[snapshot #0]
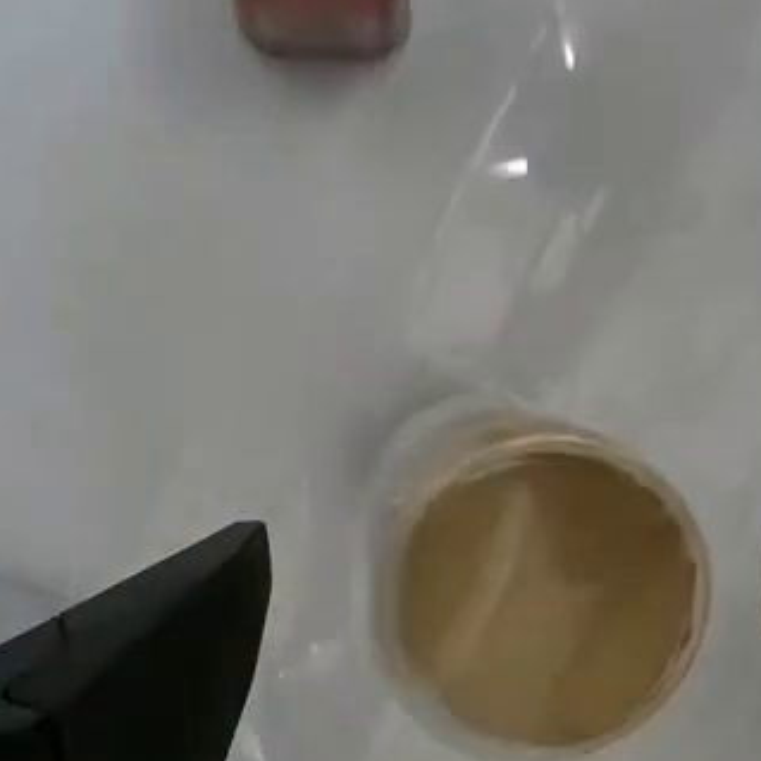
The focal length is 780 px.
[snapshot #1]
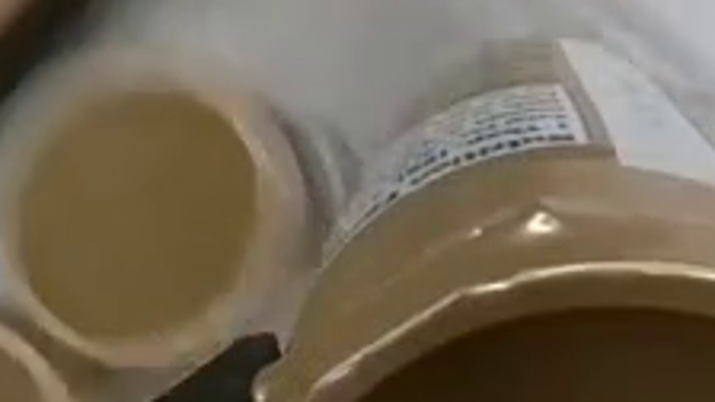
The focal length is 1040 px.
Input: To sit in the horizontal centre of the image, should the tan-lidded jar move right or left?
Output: Right
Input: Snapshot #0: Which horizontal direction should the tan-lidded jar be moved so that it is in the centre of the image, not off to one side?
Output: Left
